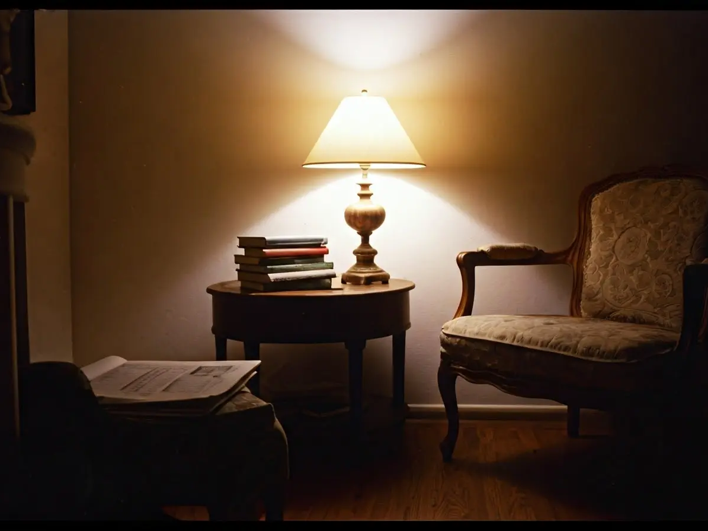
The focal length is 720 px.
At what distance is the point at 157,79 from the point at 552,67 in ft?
4.57

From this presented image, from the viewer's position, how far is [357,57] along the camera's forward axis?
254cm

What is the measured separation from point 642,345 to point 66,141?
6.73 ft

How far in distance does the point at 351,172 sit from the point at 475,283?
1.93ft

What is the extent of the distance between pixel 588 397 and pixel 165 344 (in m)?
1.57

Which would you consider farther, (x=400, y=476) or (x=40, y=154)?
(x=40, y=154)

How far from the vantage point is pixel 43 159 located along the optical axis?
2530mm

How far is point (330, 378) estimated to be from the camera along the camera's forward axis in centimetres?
264

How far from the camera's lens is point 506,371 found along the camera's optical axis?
192 cm

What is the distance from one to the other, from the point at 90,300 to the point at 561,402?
1.74 m

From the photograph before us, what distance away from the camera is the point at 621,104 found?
247 cm

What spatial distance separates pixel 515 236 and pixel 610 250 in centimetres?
40

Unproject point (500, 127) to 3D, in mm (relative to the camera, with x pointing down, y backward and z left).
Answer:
(-479, -2510, -509)

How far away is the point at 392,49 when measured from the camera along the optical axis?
8.29 ft

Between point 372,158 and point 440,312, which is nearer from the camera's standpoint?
point 372,158

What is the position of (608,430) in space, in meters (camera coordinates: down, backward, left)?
(0.56, -2.43, -0.86)

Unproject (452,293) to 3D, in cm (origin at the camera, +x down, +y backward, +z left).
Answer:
(10, -257, -35)

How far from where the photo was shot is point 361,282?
7.46 ft

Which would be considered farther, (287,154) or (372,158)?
(287,154)

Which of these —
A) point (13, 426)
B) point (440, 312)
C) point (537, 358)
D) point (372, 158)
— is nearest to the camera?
point (13, 426)

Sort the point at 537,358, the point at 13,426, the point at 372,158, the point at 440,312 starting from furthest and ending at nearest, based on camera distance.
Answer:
the point at 440,312 → the point at 372,158 → the point at 537,358 → the point at 13,426

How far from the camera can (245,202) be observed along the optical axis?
2609 mm

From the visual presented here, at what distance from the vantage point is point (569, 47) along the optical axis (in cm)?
247
